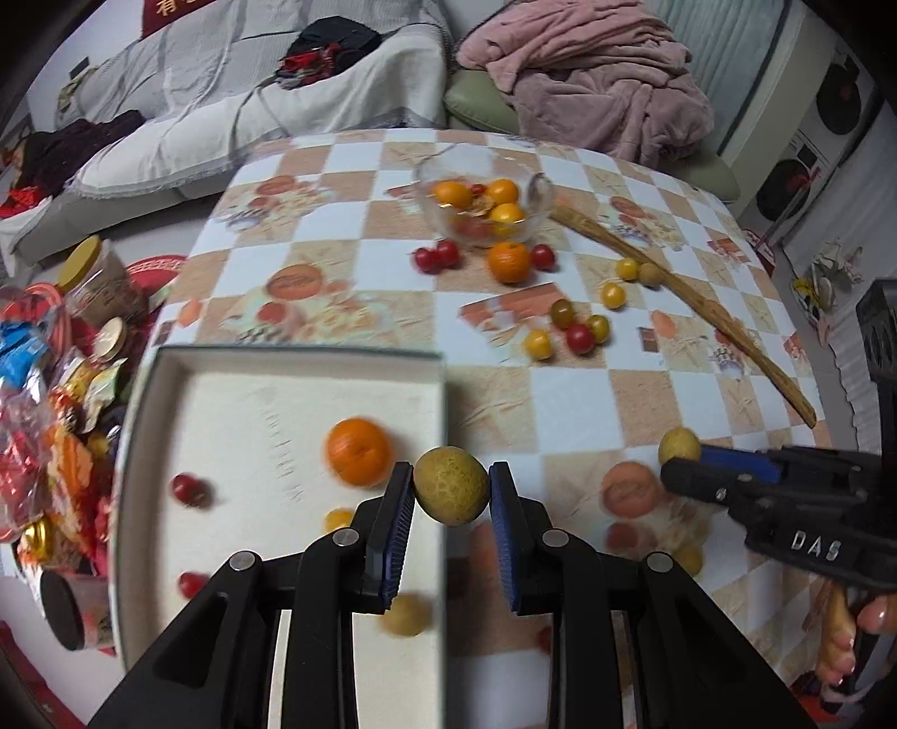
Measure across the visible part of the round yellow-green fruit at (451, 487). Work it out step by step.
True size ~ 2.7 cm
Endpoints: (451, 446), (451, 525)
Size in pixels = 525 - 446 = 79 px
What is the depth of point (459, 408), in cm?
22.4
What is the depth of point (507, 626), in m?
0.167
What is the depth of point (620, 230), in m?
0.334
